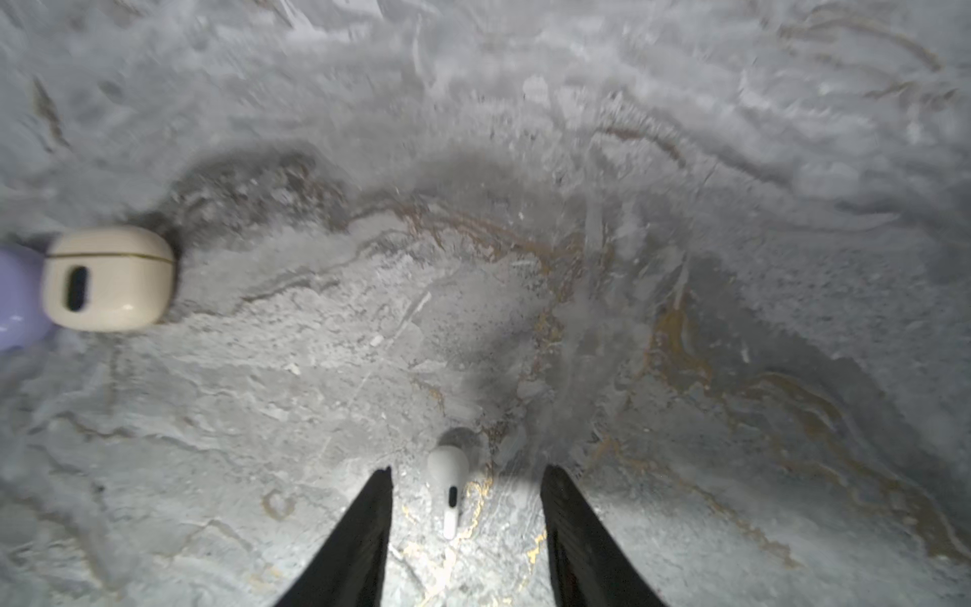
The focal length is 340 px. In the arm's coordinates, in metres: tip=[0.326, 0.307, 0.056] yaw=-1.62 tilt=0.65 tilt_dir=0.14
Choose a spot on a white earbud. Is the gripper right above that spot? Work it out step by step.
White earbud: at (446, 458)
Spot straight below the gripper: (480, 445)
Error right in the image ~ -0.014 m
Error up in the image ~ -0.005 m
Image right, in the arm's axes = (cos(yaw), sin(yaw)) = (cos(-1.62), sin(-1.62)) = (-0.049, -0.999)
Image up, in the arm's axes = (-sin(yaw), cos(yaw)) = (0.999, -0.049)
Move = error right * image right + error up * image up = -0.014 * (-0.049, -0.999) + (-0.005) * (0.999, -0.049) = (-0.004, 0.014) m
Goal = tip + move = (0.326, 0.307) + (-0.004, 0.014) = (0.322, 0.321) m
Length of the move = sqrt((-0.004)**2 + 0.014**2) = 0.015 m
Lined up (within 0.02 m)? 0.015 < 0.02, so yes
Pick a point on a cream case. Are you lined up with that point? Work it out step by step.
Cream case: at (109, 268)
Spot straight below the gripper: (480, 445)
Error right in the image ~ -0.157 m
Error up in the image ~ 0.069 m
Image right, in the arm's axes = (cos(yaw), sin(yaw)) = (cos(-1.62), sin(-1.62)) = (-0.049, -0.999)
Image up, in the arm's axes = (-sin(yaw), cos(yaw)) = (0.999, -0.049)
Move = error right * image right + error up * image up = -0.157 * (-0.049, -0.999) + 0.069 * (0.999, -0.049) = (0.077, 0.153) m
Goal = tip + move = (0.326, 0.307) + (0.077, 0.153) = (0.403, 0.460) m
Length of the move = sqrt(0.077**2 + 0.153**2) = 0.171 m
Lined up (within 0.02 m)? 0.171 >= 0.02, so no
